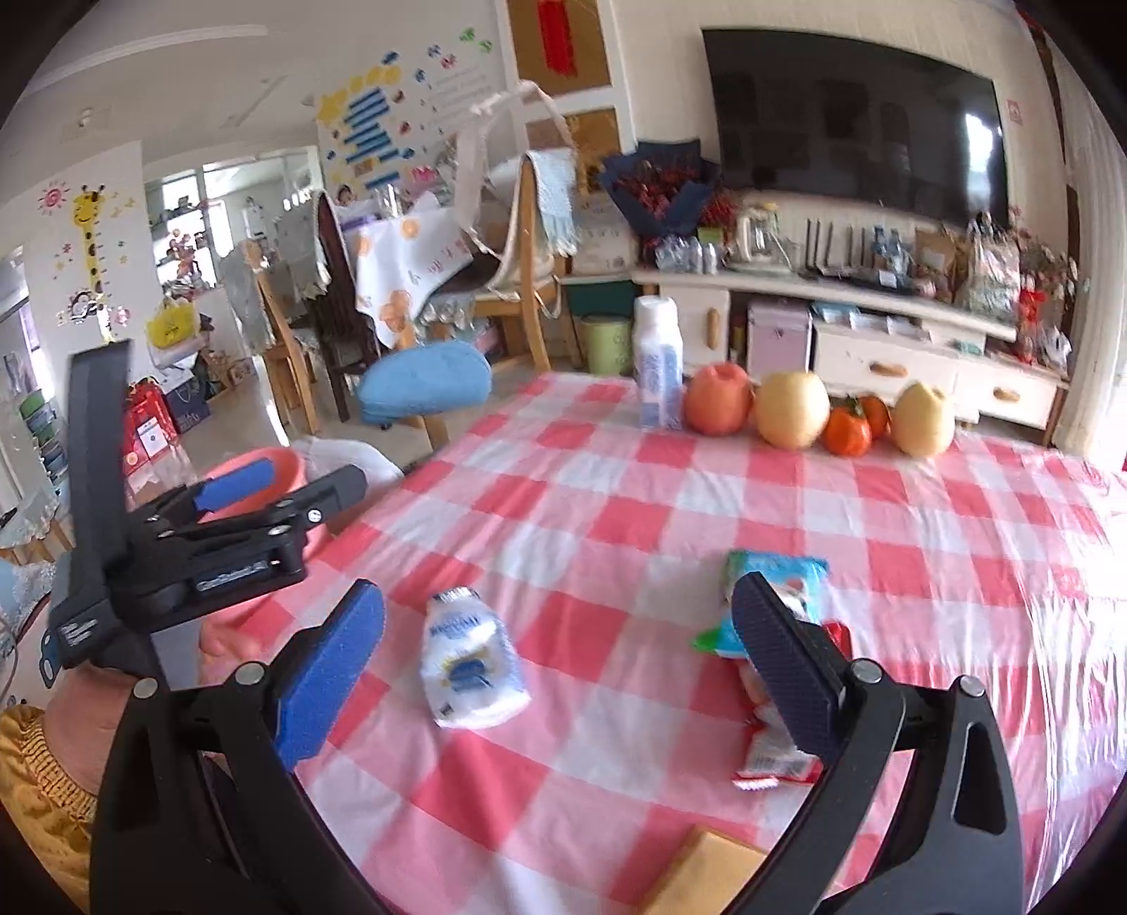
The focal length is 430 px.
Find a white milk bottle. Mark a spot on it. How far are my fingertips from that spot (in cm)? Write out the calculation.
Where the fingertips would meet: pixel (560, 578), depth ≈ 12.9 cm
White milk bottle: pixel (659, 348), depth ≈ 40.6 cm
Ahead = object depth − fingertip depth = 40.6 − 12.9 = 27.7 cm
Right of the fingertips ≈ 10.0 cm
Down from the fingertips ≈ -14.6 cm
Straight-line distance = √(ahead² + right² + down²) = √(27.7² + 10.0² + (-14.6)²) = 32.9 cm
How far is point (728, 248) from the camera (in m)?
1.299
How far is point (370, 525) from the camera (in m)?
0.373
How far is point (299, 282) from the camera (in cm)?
129.0
